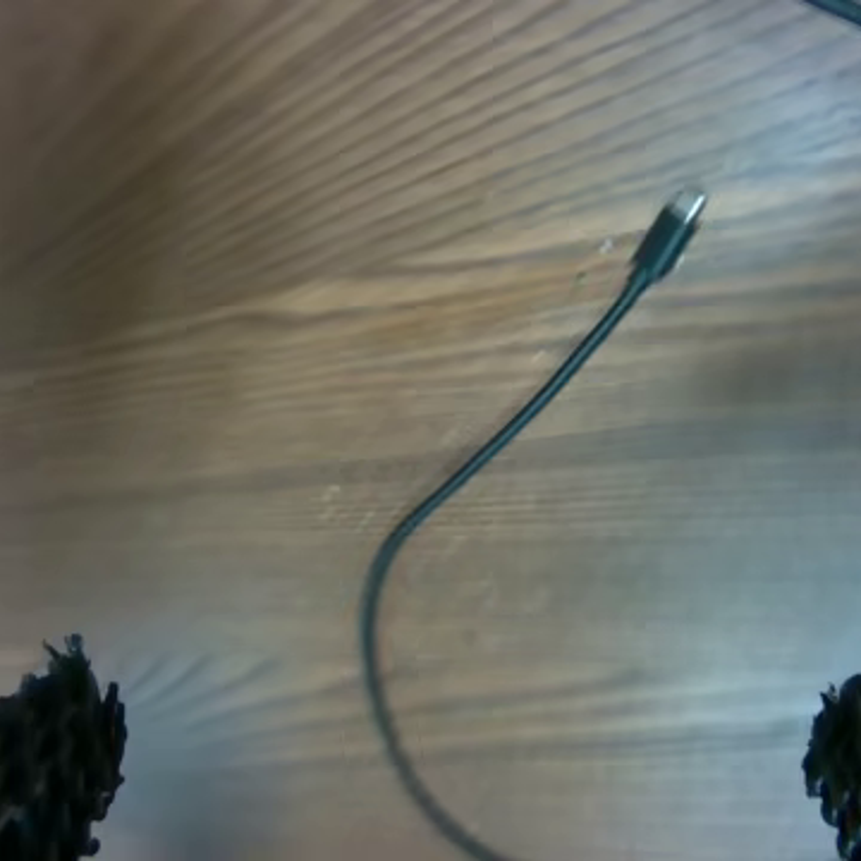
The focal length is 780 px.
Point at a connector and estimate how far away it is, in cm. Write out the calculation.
Pixel: (670, 230)
Edge pixels: (648, 270), (696, 190)
Size in the image = √((696 - 648)² + (270 - 190)²) = 93 px
True size ≈ 2.7 cm
Distance from the camera = focal length × true size / size in the image = 780 × 2.7 / 93 = 22.6 cm
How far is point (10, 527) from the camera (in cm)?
43.7
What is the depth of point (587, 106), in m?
0.24
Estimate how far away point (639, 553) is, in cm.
27.2
